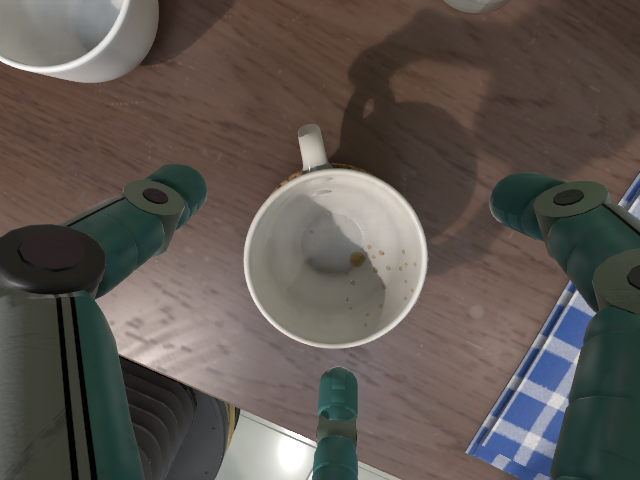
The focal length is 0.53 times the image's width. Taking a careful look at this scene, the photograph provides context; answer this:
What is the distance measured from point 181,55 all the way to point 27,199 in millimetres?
140

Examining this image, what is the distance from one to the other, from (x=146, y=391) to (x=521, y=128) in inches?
33.51

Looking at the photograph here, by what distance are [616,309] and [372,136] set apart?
0.591 feet

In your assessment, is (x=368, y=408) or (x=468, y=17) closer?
(x=468, y=17)

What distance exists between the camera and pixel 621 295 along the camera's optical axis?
0.061 m

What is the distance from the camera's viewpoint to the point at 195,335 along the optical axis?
244 millimetres

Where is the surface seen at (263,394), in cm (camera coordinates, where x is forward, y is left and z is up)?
(25.0, 4.1, -11.1)

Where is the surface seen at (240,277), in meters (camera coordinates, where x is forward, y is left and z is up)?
(0.237, 0.054, -0.026)

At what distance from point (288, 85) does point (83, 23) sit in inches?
4.94

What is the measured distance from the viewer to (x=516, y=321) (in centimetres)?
24.0

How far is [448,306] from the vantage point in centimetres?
23.9

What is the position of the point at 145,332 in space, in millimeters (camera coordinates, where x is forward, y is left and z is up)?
(244, 122, -65)

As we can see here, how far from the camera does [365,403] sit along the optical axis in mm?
251

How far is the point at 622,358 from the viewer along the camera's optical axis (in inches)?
2.08

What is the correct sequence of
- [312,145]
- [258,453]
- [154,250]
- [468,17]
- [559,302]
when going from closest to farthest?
1. [154,250]
2. [312,145]
3. [468,17]
4. [559,302]
5. [258,453]

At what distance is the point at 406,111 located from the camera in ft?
0.719

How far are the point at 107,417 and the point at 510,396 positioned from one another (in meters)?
0.271

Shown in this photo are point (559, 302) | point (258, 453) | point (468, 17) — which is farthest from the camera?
point (258, 453)

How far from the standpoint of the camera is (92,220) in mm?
79

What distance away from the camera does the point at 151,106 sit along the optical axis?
0.722ft

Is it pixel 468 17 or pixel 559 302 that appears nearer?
pixel 468 17

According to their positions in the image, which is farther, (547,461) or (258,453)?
(258,453)

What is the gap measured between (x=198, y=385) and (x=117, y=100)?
0.654 ft
